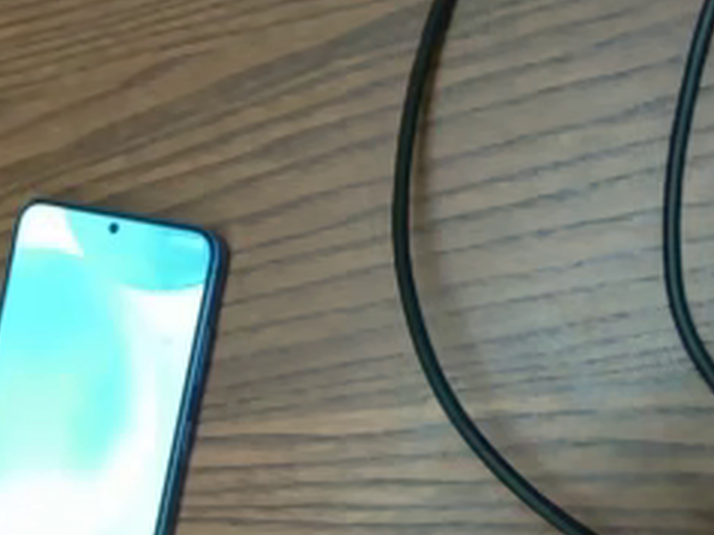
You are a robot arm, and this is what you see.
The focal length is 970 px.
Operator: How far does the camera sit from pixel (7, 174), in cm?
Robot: It's roughly 33.1 centimeters from the lens.
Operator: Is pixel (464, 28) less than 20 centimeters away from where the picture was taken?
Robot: no
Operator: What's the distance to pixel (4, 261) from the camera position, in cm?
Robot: I'd estimate 32.7 centimeters.
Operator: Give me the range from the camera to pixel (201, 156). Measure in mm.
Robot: 311 millimeters.
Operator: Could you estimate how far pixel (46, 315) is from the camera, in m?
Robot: It's about 0.311 meters away.
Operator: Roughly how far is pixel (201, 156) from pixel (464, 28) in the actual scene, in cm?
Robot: They're about 9.0 centimeters apart.
